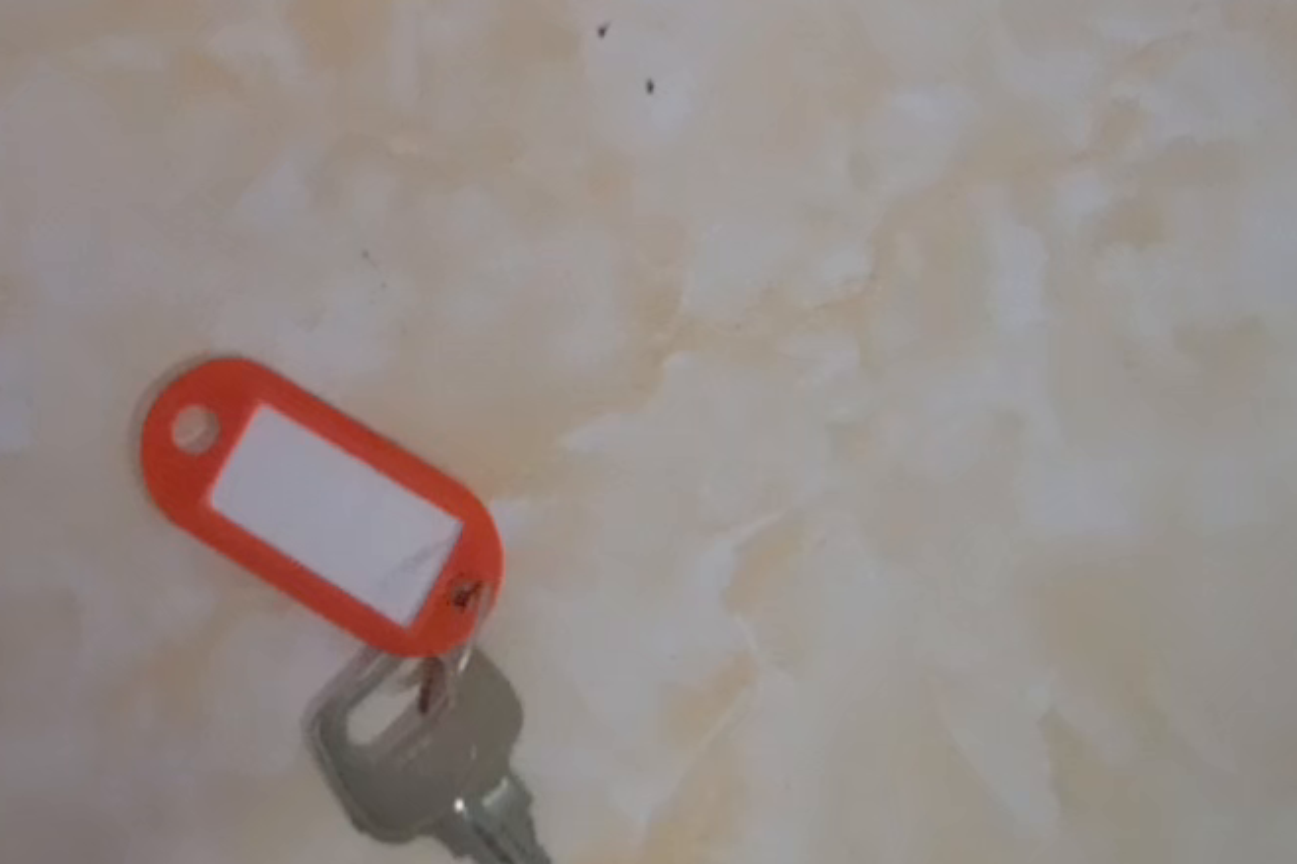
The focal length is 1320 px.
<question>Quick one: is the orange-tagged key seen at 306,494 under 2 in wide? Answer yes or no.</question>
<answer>yes</answer>
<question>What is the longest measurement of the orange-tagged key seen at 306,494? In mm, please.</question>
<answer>about 49 mm</answer>
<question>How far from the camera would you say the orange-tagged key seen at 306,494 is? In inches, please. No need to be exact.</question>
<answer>about 7 in</answer>
